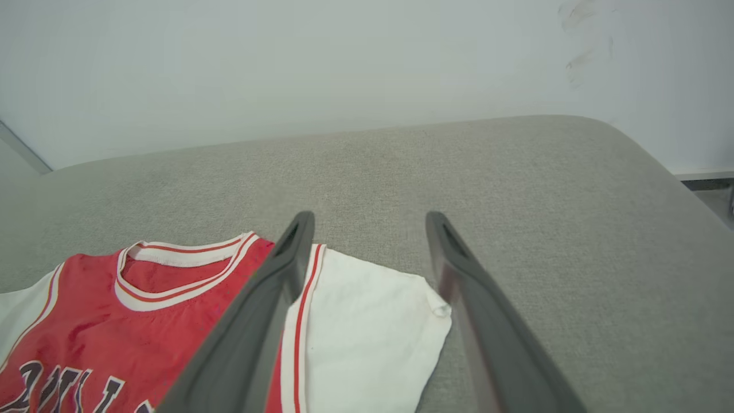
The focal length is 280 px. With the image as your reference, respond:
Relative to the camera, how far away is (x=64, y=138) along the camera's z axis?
0.72 metres

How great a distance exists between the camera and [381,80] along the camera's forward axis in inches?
22.52

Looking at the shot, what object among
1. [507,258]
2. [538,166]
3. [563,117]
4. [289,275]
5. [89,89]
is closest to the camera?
[289,275]

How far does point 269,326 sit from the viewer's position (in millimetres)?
68

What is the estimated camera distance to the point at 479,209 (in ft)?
0.96

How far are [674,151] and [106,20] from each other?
4.197 feet

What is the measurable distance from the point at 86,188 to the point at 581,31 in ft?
2.96

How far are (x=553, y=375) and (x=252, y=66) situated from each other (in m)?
0.66

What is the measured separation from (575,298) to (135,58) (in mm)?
828

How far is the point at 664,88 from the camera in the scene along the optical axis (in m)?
0.54

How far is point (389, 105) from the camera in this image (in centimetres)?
60.6

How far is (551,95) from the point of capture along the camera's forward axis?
571mm

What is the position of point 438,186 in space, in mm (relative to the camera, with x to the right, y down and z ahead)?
(85, -19, 324)

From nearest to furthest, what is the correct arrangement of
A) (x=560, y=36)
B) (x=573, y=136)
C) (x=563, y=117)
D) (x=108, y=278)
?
(x=108, y=278)
(x=573, y=136)
(x=563, y=117)
(x=560, y=36)

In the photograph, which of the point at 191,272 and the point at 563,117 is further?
the point at 563,117

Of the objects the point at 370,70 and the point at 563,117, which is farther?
the point at 370,70

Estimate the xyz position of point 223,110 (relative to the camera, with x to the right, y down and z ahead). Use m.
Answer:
(-0.323, -0.209, 0.638)

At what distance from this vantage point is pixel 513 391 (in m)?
0.06

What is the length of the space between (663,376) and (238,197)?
42.4 cm

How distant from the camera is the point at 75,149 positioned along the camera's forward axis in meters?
0.74

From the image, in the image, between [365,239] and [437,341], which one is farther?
[365,239]

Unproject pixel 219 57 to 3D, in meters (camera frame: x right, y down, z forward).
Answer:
(-0.293, -0.293, 0.559)

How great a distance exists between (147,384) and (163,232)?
0.19 meters
